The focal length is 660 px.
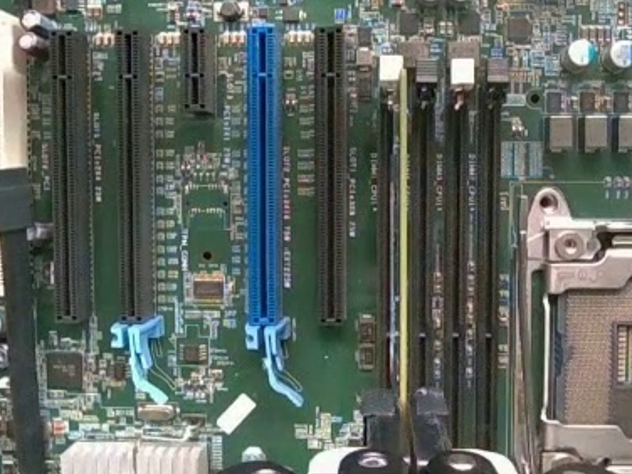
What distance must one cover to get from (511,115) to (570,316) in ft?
0.21

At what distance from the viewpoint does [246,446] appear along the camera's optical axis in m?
0.22

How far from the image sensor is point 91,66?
21.3cm

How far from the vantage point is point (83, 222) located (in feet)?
0.70

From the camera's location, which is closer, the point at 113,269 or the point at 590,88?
the point at 590,88

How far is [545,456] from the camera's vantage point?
0.21m

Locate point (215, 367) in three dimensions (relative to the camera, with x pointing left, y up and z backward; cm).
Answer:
(3.2, -4.2, -21.8)

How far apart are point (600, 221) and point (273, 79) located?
0.11 m

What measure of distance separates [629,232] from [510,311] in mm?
44

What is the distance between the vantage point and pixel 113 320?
22.1 cm

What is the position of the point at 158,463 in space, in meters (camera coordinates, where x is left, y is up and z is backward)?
(0.049, -0.070, -0.213)

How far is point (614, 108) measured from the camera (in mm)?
198

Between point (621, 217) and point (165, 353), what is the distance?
152 mm

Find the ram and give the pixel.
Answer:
(405, 247)

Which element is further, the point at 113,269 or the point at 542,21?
the point at 113,269

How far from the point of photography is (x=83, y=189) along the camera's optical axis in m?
0.21

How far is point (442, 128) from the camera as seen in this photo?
0.665 ft
